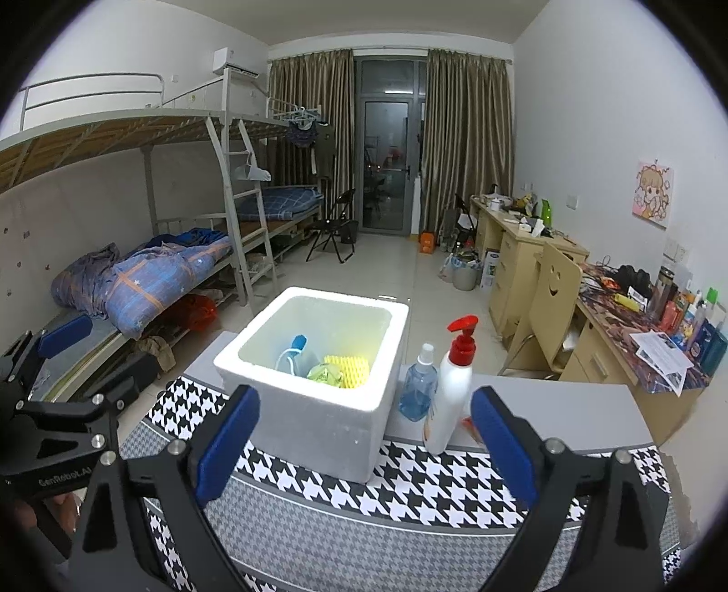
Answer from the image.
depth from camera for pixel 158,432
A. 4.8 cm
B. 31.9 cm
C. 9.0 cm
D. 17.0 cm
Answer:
B
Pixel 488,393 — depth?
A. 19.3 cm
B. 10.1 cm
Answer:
B
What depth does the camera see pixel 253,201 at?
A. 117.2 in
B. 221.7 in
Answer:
A
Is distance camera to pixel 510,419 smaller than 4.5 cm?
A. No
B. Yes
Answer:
A
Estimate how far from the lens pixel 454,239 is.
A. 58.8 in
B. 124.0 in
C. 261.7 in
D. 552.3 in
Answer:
B
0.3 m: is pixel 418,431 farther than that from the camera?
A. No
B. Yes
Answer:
B
